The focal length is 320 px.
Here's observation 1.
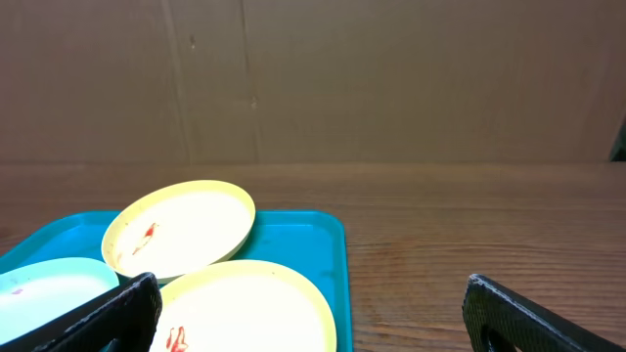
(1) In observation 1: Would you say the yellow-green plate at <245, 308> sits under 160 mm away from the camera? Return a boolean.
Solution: False
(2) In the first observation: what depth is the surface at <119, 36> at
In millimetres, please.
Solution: About 577 mm
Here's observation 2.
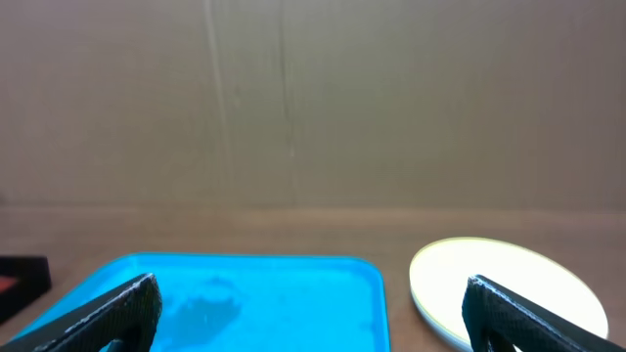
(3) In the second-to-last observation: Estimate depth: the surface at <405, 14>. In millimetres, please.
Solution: About 520 mm
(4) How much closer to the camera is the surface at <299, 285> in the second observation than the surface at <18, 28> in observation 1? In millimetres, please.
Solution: 166 mm
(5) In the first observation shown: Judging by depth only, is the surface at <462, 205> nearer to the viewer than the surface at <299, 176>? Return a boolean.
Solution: True
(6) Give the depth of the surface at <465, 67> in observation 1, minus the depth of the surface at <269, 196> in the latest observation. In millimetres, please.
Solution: -135 mm
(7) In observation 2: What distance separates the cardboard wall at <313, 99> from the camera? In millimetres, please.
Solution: About 601 mm
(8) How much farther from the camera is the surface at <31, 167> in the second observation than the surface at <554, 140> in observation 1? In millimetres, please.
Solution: 200 mm
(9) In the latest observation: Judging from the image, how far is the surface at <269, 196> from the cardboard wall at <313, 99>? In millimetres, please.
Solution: About 225 mm
